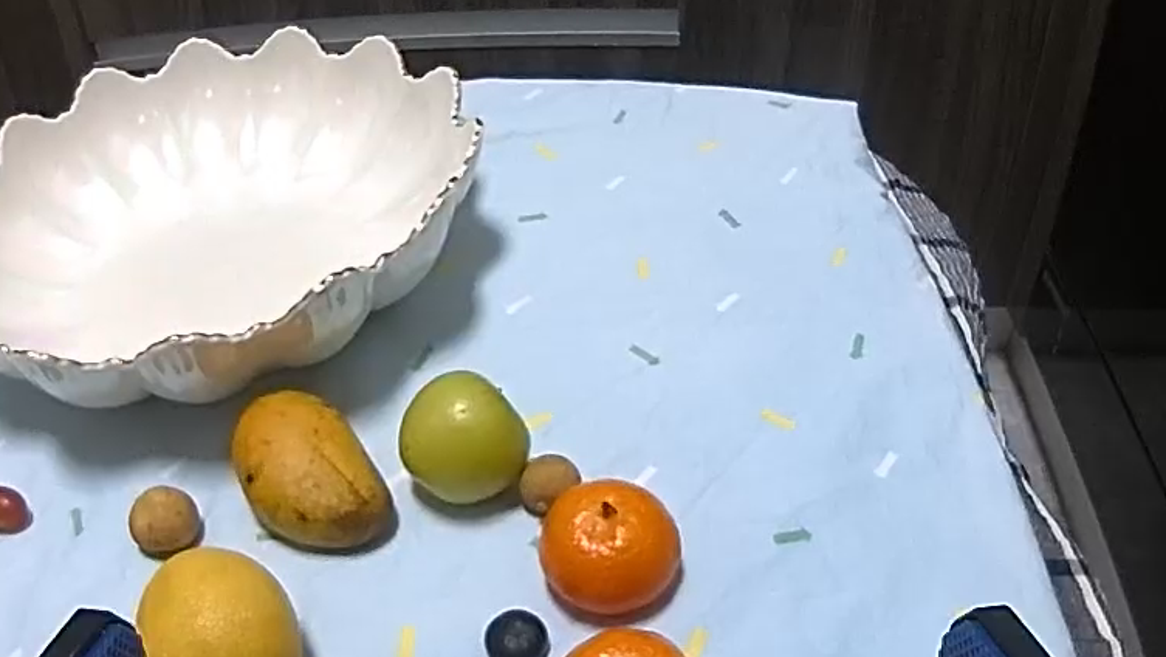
Prompt: Which way, right or left in the camera's view, would the mango move if kicked on the side turned toward the small brown fruit located at [552, 482]?
Response: left

Prompt: Assuming grippers parked at each side edge of the image and the closer one picks things up, will the right gripper pick up the mango?
Response: no

Prompt: Using top-left origin pixel coordinates, which of the dark blueberry or the green apple has the minimum vertical coordinate?
Response: the green apple

Prompt: In a y-up frame laid over the photo, is the y component of the offset vector from the dark blueberry toward the green apple negative or positive?
Response: positive

